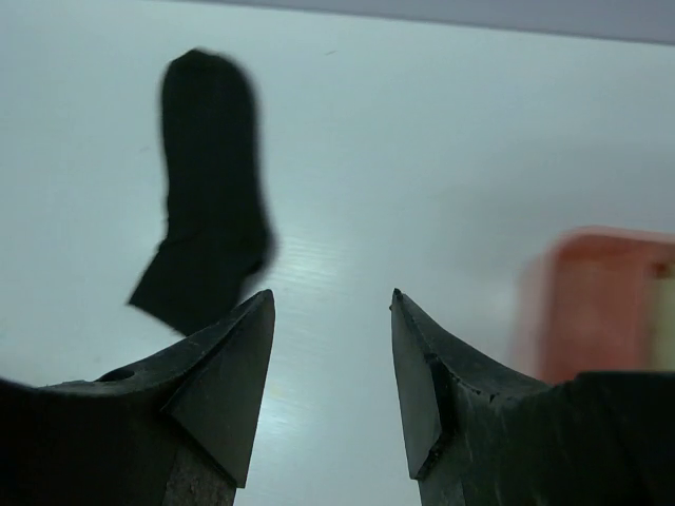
Prompt: From where this photo was taken, how far away is the spot at (210, 431) (centimeters)? Leave out the unit.
Response: 8.2

Prompt: How far is the spot at (244, 140) from me, looking through this camera (centimeters)? Leave out the unit.
Response: 36.6

Prompt: What's the distance from my viewpoint to the tray at (596, 311) (centimeters)? Leave out the unit.
Response: 30.4

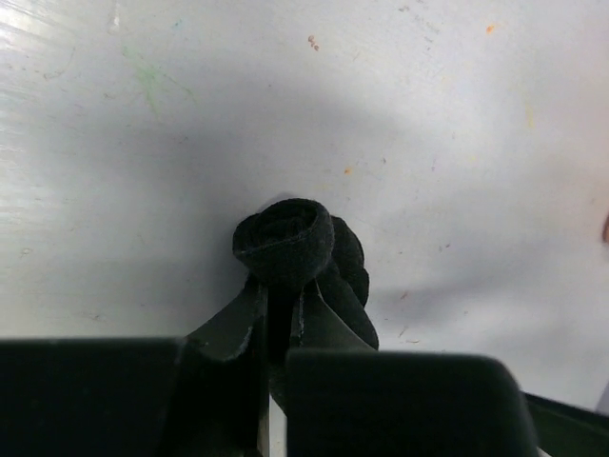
Prompt: From where this photo was taken, how far away is the spot at (88, 81) (centimeters)? Leave out the unit.
Response: 11.2

Prompt: How far is the black ankle sock at (285, 243) from me, looking through this camera (centimeters)? Leave out the unit.
Response: 12.0

Prompt: What's the distance from my viewpoint to the spot at (109, 286) (centimeters)? Leave out the unit.
Response: 13.4

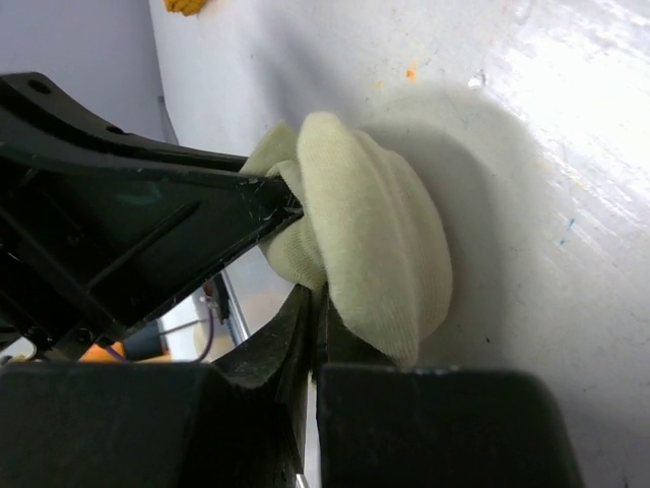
Prompt: From where this photo was taken, how far away is the spot at (260, 151) (centimeters)? Leave out the unit.
Response: 13.6

Prompt: How far is the cream sock at (376, 234) from me, looking through this camera (centimeters)? Leave out the unit.
Response: 8.3

Prompt: What's the distance from my viewpoint to the spot at (87, 61) (centimeters)? Leave out the unit.
Response: 56.3

